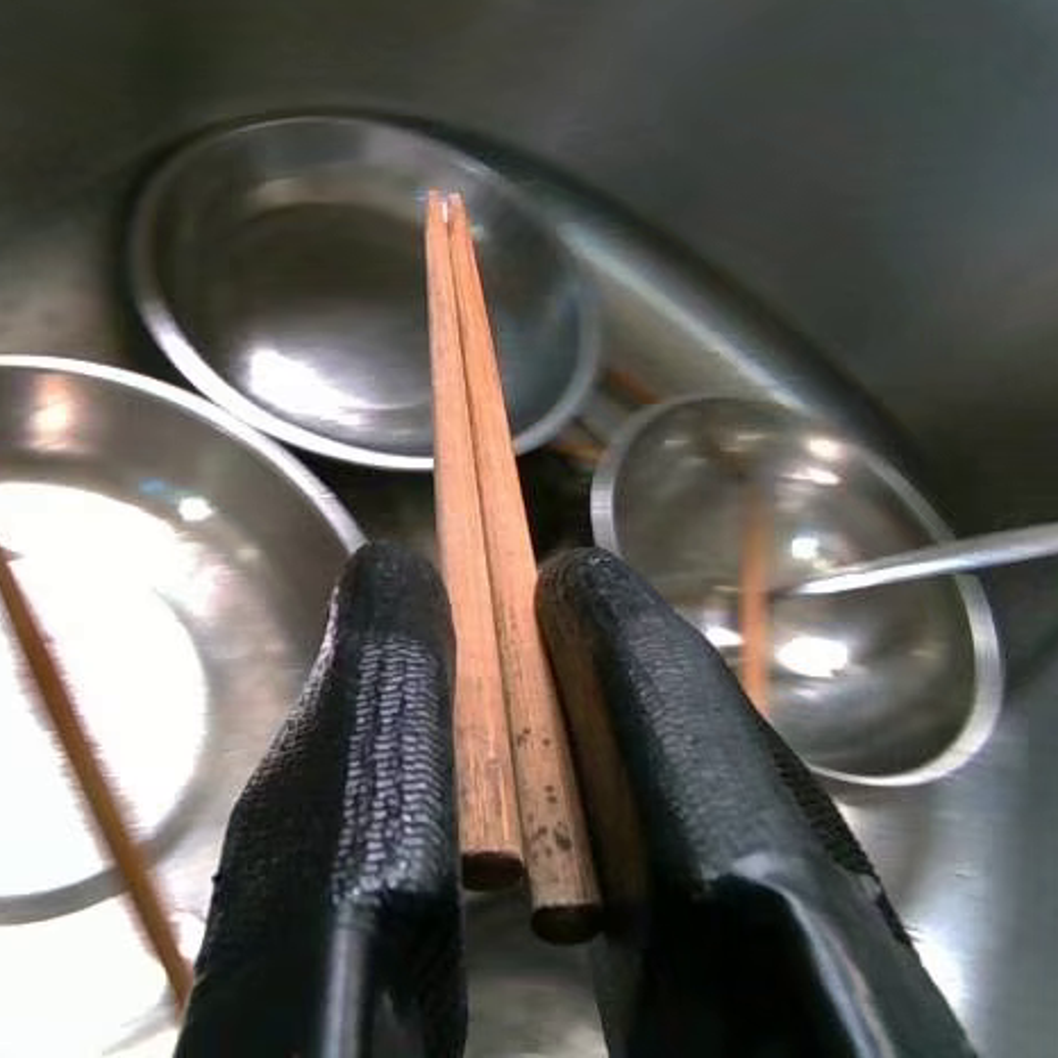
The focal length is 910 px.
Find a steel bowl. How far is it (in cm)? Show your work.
Position in the image: (278, 264)
Edge pixels: (130, 244), (597, 338)
Size in the image = √((597 − 130)² + (338 − 244)²) = 476 px
Physical size ≈ 19.1 cm
Depth = focal length × physical size / size in the image = 910 × 19.1 / 476 = 36.5 cm
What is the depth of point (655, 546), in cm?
33.9
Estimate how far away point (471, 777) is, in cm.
8.0
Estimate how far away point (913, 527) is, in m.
0.347
